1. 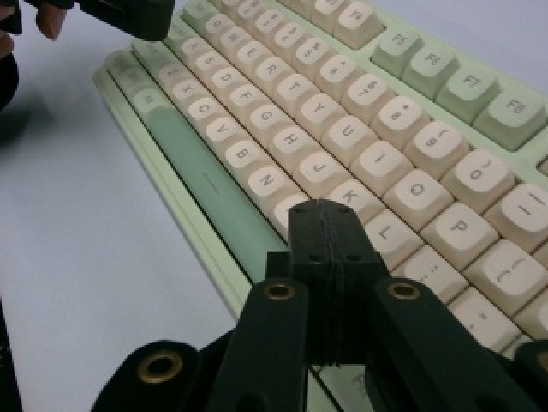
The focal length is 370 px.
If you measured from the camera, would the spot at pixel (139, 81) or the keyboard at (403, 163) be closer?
keyboard at (403, 163)
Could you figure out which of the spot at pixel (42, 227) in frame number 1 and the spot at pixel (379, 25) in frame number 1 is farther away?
spot at pixel (42, 227) in frame number 1
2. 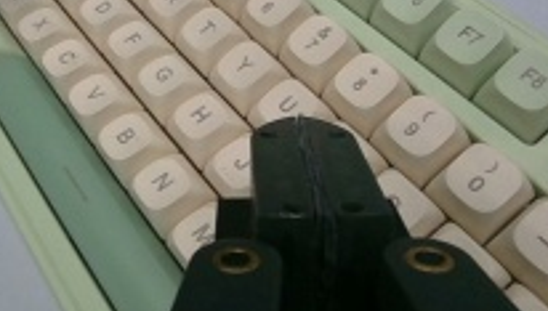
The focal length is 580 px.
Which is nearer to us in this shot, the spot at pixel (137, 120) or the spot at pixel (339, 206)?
spot at pixel (339, 206)
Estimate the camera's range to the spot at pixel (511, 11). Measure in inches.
7.8
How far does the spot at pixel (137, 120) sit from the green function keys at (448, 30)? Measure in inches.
3.4
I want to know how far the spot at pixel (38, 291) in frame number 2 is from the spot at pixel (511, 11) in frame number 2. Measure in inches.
7.0
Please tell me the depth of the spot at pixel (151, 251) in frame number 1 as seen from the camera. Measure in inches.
7.1
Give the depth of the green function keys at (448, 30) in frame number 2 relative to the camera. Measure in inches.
5.9
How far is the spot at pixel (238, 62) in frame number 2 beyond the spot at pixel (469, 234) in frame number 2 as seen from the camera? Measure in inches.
1.1
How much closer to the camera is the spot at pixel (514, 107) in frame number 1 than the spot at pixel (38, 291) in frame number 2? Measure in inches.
1.6
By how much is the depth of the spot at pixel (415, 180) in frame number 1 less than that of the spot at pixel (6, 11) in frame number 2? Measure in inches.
2.2
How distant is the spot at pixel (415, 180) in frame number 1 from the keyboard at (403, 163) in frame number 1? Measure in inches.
0.3
